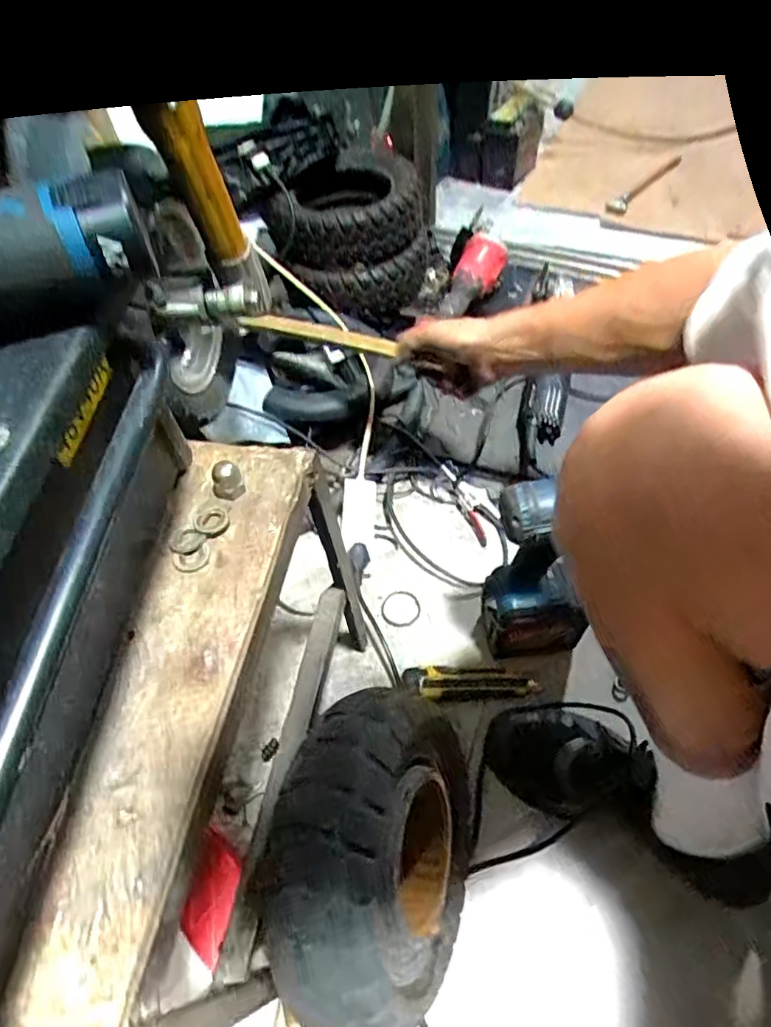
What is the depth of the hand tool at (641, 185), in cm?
124.9
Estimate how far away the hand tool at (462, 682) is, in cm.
69.5
